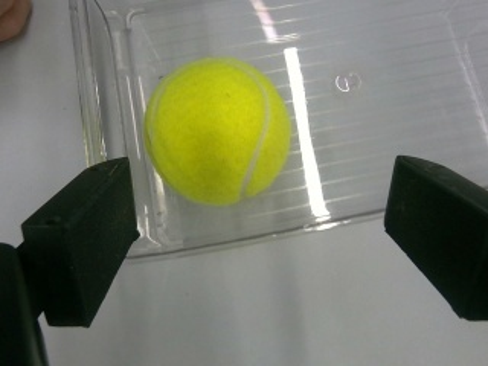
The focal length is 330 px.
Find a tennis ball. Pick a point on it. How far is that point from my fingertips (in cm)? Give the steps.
Where the fingertips would meet: pixel (263, 202), depth ≈ 11.2 cm
Tennis ball: pixel (217, 121), depth ≈ 13.0 cm
Ahead = object depth - fingertip depth = 13.0 - 11.2 = 1.8 cm
Right of the fingertips ≈ -1.7 cm
Down from the fingertips ≈ -3.1 cm
Distance = √(ahead² + right² + down²) = √(1.8² + (-1.7)² + (-3.1)²) = 4.0 cm
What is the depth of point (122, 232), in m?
0.09
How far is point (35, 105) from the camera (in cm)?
20.8
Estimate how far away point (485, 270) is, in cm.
6.9
